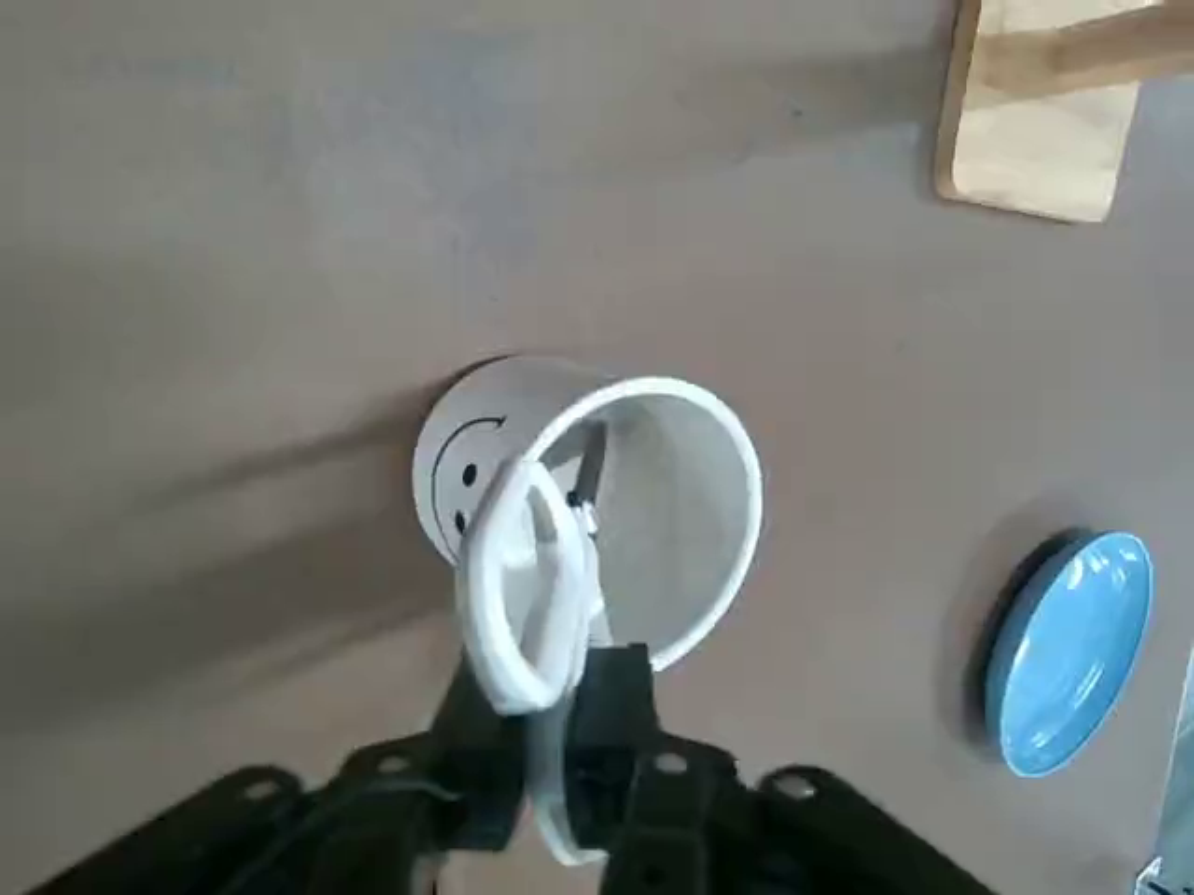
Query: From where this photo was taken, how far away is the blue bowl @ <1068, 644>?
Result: 559 mm.
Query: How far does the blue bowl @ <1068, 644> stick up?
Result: 24 mm.
